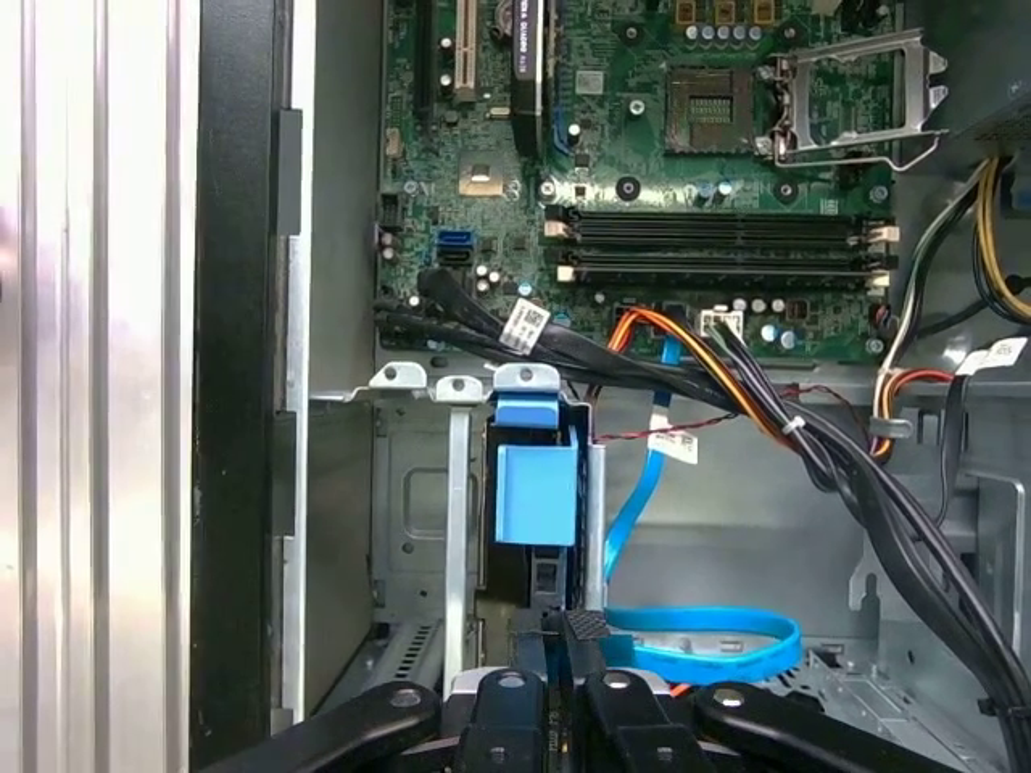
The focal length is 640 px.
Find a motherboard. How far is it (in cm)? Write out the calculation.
Location: (582, 153)
Opposite edges: (383, 178), (892, 182)
Size in pixels = sqrt((892 - 383)^2 + (182 - 178)^2) = 509 px
Physical size ≈ 24.2 cm
Distance from the camera = focal length * physical size / size in pixels = 640 * 24.2 / 509 = 30.4 cm
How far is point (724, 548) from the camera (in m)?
0.323
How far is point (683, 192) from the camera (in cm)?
30.5
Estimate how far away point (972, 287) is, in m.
0.306
